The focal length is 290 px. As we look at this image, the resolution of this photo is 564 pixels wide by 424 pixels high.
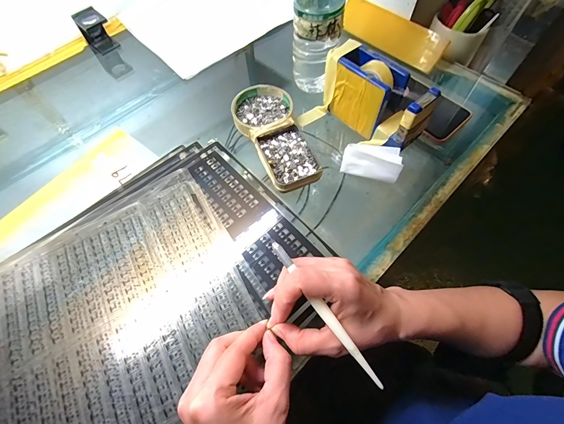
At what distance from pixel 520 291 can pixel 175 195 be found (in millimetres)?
392

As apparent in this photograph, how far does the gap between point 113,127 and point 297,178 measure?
530mm

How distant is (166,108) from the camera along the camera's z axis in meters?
0.685

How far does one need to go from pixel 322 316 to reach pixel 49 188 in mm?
376

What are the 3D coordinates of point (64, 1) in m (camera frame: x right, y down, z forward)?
(-0.367, -0.354, 0.492)

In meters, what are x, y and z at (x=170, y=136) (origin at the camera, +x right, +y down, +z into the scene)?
(-0.268, -0.181, 0.698)

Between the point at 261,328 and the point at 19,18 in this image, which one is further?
the point at 19,18

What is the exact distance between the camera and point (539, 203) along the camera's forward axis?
141.7cm

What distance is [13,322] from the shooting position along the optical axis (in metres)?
0.296

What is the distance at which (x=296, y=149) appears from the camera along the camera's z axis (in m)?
0.378

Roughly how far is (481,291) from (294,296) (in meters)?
0.206

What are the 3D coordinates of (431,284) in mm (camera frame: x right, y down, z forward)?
(558, 271, 1088)

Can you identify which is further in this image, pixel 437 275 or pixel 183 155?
pixel 437 275

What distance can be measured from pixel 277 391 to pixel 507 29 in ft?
1.977

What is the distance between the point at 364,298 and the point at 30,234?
1.245ft

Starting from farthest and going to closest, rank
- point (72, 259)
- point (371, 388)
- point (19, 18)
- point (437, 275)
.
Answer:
point (437, 275) > point (19, 18) > point (371, 388) > point (72, 259)

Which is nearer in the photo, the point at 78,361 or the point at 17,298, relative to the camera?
the point at 78,361

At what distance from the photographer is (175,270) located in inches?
12.35

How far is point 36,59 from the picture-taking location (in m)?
0.511

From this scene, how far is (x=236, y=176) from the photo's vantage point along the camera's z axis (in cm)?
37.0

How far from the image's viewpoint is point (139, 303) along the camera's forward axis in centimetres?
29.8

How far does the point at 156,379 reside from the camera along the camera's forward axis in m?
0.266

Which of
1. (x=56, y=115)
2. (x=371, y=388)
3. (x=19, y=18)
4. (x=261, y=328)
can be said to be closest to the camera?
(x=261, y=328)
